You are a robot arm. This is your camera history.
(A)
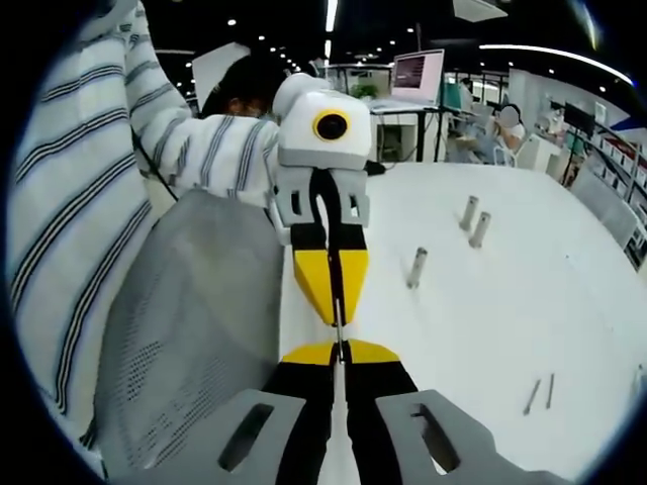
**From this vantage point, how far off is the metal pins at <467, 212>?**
32.8 centimeters

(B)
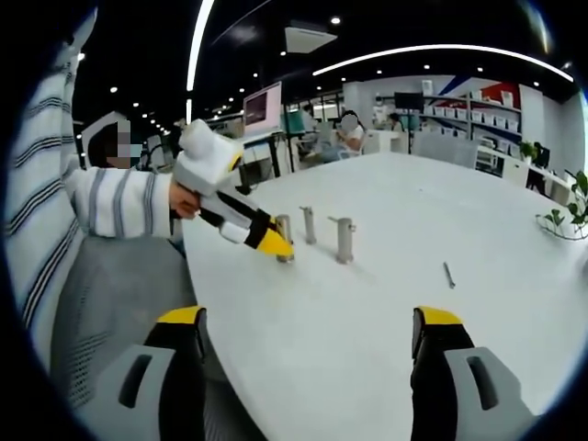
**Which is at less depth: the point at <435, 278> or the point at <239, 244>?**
the point at <435, 278>

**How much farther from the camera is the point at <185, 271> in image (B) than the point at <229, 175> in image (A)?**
6.9 centimeters

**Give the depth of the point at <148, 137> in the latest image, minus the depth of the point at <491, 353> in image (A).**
353.2 centimeters

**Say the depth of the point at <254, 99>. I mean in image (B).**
84.1 centimeters

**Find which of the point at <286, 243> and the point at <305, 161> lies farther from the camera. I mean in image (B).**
the point at <305, 161>

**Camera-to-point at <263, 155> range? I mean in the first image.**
21.6 centimeters

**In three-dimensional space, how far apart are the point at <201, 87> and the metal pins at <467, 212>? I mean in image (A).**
367.8 centimeters

